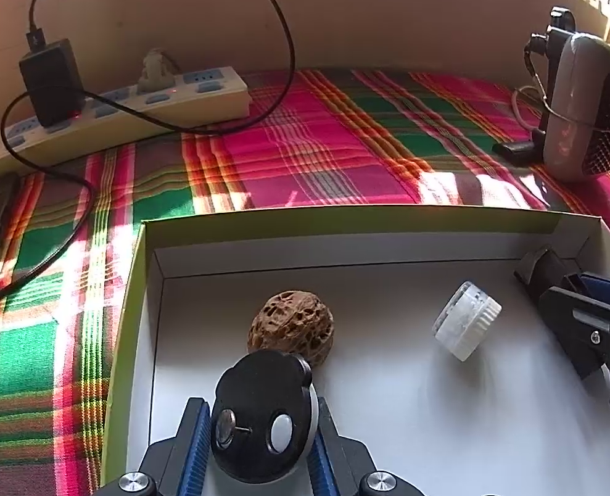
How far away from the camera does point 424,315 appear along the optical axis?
6.24 inches

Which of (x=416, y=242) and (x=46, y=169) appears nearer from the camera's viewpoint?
(x=416, y=242)

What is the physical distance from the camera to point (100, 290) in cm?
16.0

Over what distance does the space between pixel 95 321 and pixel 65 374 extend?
0.029 meters

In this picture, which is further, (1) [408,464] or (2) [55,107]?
(2) [55,107]

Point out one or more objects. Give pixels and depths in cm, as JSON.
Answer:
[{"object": "brown walnut", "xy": [291, 325], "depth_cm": 12.0}, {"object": "small white jar", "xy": [467, 320], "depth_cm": 12.8}, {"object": "power strip", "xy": [107, 123], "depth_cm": 25.1}, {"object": "black charger", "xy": [51, 78], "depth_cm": 22.9}, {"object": "black round disc", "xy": [262, 425], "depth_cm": 9.8}]

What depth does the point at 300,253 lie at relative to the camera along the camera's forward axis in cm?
16.3

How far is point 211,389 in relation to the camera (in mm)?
128

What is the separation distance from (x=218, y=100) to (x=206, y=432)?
0.247m

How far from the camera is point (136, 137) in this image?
0.266m

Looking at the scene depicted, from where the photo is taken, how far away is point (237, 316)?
15.2 centimetres

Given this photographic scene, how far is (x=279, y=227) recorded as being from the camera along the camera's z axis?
15.3 centimetres

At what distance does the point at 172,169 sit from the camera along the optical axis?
0.767 feet

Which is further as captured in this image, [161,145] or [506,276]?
[161,145]

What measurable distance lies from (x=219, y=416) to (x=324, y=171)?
0.172m

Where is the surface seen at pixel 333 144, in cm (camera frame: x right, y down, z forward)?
(2.1, -7.4, 26.6)

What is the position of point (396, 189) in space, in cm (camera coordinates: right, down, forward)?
(5.7, -3.7, 23.0)

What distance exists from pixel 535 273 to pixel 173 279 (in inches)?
6.78
